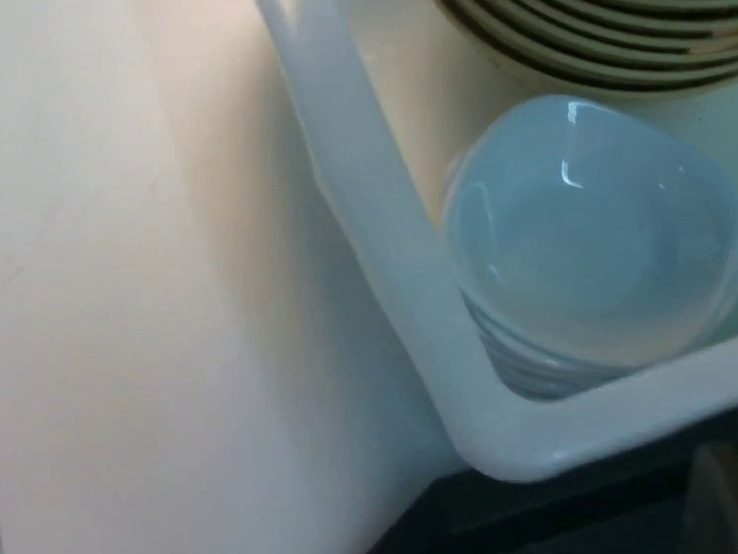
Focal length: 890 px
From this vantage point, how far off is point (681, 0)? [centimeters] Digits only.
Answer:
35.2
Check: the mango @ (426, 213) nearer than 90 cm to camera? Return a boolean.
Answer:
mango not found
